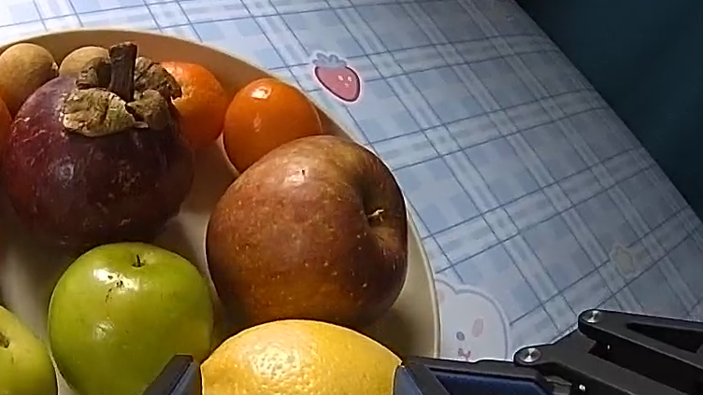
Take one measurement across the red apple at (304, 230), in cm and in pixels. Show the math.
Actual size ≈ 6.0 cm
Endpoints: (207, 229), (409, 233)
Size in the image = √((409 − 207)² + (233 − 229)²) = 202 px
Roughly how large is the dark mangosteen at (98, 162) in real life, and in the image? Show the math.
Actual size ≈ 4.9 cm
Endpoints: (79, 70), (115, 241)
Size in the image = √((115 − 79)² + (241 − 70)²) = 175 px
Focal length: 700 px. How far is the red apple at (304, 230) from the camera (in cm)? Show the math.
Distance from the camera = focal length × actual size ÷ size in the image = 700 × 6.0 ÷ 202 = 20.8 cm
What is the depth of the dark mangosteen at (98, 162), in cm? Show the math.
Distance from the camera = focal length × actual size ÷ size in the image = 700 × 4.9 ÷ 175 = 19.6 cm
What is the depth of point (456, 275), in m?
0.268
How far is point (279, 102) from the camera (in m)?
0.235
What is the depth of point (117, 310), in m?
0.169
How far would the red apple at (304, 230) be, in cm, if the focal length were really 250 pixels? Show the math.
Distance from the camera = focal length × actual size ÷ size in the image = 250 × 6.0 ÷ 202 = 7.4 cm
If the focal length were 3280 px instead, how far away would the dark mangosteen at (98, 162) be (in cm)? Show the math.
Distance from the camera = focal length × actual size ÷ size in the image = 3280 × 4.9 ÷ 175 = 91.8 cm
